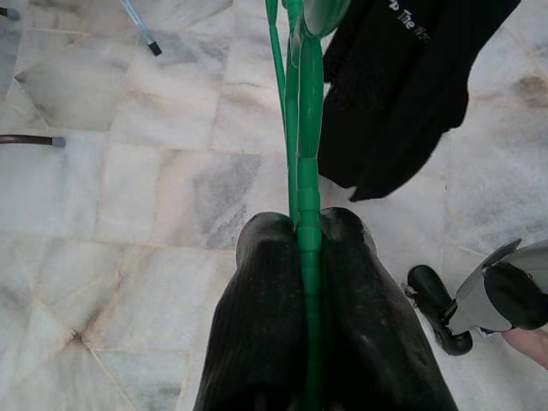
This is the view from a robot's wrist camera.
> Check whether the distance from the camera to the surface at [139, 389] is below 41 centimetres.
no
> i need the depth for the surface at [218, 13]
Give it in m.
around 0.954 metres
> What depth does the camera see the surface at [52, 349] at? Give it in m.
around 0.731 metres
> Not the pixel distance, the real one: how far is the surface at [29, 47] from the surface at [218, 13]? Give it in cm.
around 52.5 centimetres
